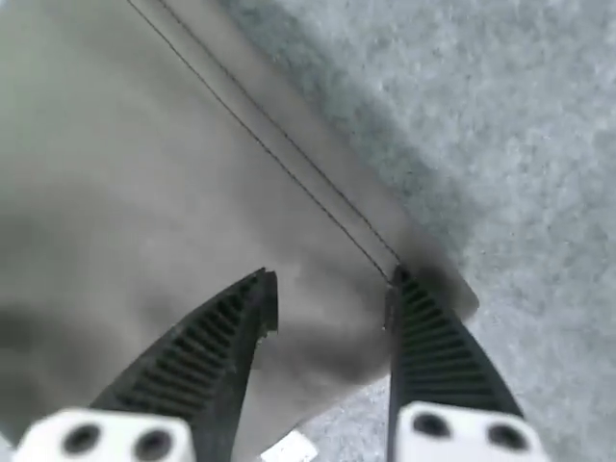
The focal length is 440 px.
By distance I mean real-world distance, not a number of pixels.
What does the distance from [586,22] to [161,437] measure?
0.469 ft

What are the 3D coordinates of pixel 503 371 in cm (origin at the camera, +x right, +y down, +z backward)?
(6.8, 5.0, -14.9)

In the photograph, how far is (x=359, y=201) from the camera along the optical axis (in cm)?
13.3

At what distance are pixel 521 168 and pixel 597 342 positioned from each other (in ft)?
0.20

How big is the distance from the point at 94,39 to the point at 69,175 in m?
0.05

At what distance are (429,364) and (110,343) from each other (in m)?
0.12

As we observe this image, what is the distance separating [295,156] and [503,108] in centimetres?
6.3

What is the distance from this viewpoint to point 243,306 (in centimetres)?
11.4

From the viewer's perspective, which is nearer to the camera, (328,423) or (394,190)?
(394,190)

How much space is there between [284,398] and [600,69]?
14.2cm

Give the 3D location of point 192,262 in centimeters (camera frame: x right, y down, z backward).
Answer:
(-3.9, 1.3, -15.4)

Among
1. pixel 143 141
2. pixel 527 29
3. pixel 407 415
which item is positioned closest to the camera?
pixel 407 415

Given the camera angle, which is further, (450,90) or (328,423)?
(328,423)

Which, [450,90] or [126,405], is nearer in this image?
[126,405]

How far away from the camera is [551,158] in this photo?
0.424 ft

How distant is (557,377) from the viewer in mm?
146

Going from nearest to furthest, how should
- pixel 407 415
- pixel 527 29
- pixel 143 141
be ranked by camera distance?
pixel 407 415 → pixel 527 29 → pixel 143 141

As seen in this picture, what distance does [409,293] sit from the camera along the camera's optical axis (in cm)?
11.8

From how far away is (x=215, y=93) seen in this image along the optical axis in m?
0.14

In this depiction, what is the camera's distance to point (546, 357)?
0.14 metres

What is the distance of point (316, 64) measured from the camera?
0.438ft

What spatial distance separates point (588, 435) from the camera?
0.490ft

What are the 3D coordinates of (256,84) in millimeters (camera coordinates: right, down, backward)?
(-14, -44, -137)
